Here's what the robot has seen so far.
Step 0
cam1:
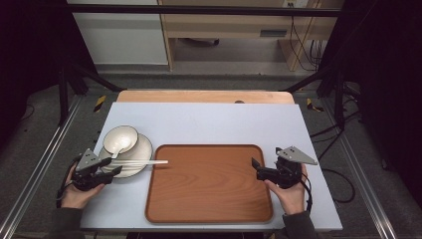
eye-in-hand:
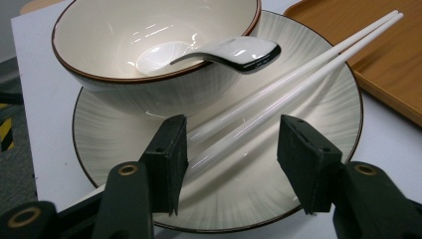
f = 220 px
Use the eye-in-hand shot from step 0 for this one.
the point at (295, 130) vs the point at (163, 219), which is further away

point at (163, 219)

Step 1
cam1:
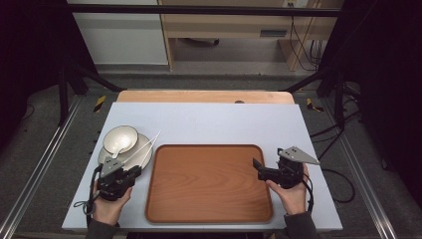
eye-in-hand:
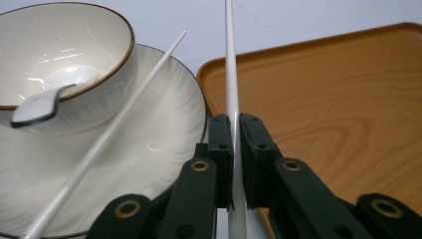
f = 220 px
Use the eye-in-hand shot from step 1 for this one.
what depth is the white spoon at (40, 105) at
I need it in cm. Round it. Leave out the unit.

10

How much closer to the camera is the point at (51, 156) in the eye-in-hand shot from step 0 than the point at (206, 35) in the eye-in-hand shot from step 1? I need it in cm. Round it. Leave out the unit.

13

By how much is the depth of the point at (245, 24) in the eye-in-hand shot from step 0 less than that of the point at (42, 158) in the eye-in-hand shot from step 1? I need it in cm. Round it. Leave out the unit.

4

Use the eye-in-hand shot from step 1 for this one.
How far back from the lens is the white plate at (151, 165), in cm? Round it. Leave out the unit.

17

